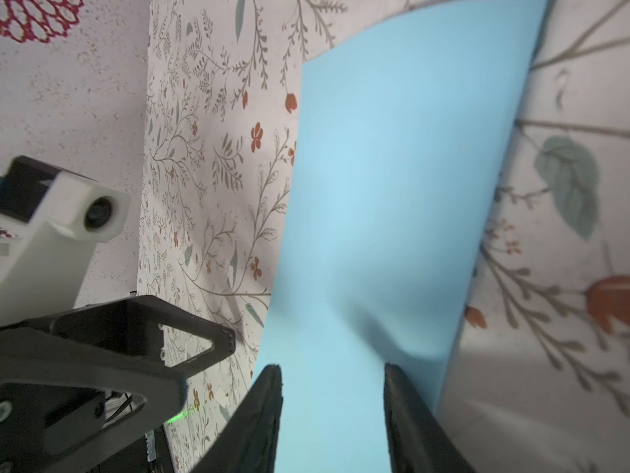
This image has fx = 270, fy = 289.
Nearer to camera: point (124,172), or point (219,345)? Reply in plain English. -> Should be point (219,345).
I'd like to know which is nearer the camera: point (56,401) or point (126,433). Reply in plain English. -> Pretty sure it's point (126,433).
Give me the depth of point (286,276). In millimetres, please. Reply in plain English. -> Depth: 148 mm.
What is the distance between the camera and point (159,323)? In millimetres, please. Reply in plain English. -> Looks like 191 mm.
